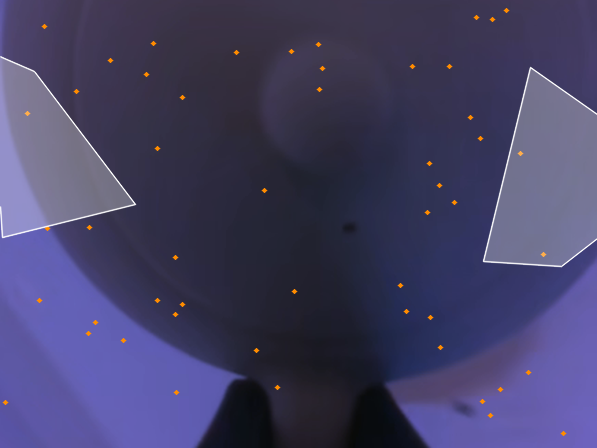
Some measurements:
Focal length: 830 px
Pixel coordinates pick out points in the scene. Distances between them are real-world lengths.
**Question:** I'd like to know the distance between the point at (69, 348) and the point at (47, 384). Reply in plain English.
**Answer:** About 33 millimetres apart.

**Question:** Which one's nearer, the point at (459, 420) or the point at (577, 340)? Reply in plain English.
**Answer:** The point at (577, 340) sits closer.

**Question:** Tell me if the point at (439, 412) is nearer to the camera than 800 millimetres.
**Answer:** yes

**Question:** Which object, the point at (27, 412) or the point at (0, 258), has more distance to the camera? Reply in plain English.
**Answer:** Probably the point at (27, 412).

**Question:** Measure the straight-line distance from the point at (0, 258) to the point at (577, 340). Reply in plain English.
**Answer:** Estimated: 229 millimetres.

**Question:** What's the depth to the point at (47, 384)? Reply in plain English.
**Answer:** Roughly 396 millimetres.

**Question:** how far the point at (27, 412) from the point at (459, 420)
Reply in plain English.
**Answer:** About 214 millimetres apart.

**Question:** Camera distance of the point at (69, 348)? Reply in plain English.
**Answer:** About 374 millimetres from the camera.

